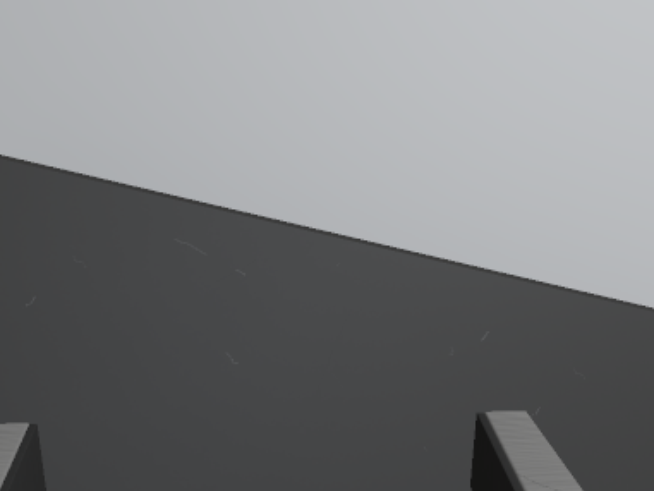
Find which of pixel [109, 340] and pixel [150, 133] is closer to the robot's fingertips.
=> pixel [109, 340]
